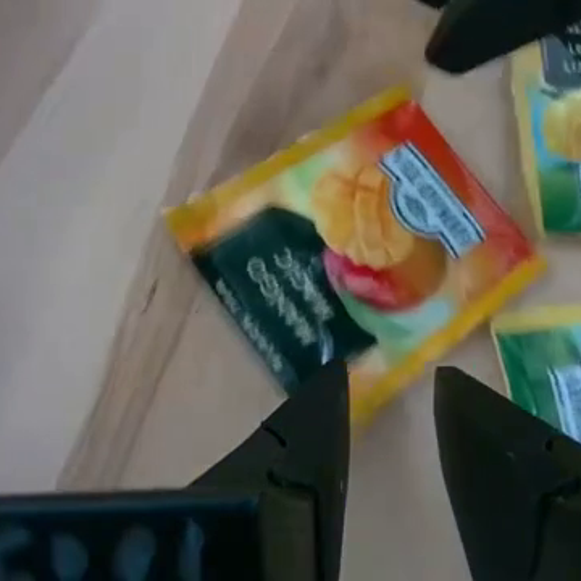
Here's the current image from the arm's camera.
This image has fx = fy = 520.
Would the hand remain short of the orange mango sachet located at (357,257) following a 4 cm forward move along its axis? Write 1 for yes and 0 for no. 0
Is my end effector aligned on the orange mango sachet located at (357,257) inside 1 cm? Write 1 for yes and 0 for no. 0
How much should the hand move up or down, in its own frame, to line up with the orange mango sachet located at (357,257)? up: 2.0 cm
